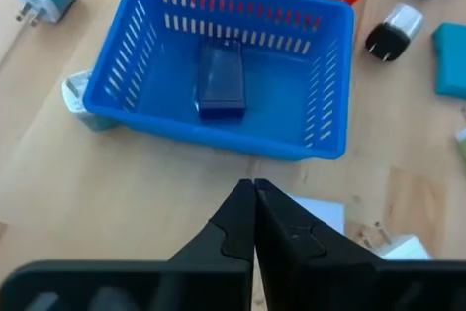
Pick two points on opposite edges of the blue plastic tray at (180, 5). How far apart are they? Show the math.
Physical span: about 15.2 cm
Edges: (106, 39), (348, 88)
Span in the image = sqrt((348 - 106)^2 + (88 - 39)^2) = 247 px
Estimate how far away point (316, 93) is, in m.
0.236
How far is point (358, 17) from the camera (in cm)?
28.4
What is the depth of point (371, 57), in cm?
27.0
